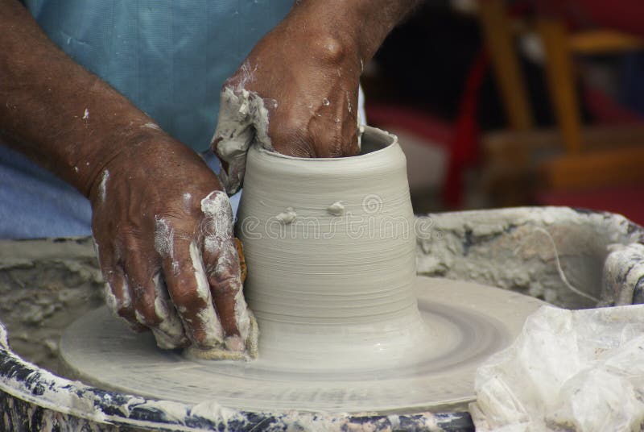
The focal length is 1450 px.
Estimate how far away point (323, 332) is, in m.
1.06
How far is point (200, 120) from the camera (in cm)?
128.6
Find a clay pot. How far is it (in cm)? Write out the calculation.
Pixel: (331, 258)
Edges: (319, 159), (348, 369)
Apparent size = √((348 - 319)² + (369 - 159)²) = 212 px
Physical size ≈ 15.5 cm
Depth = focal length × physical size / apparent size = 1450 × 15.5 / 212 = 106.0 cm
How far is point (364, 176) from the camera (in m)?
1.04
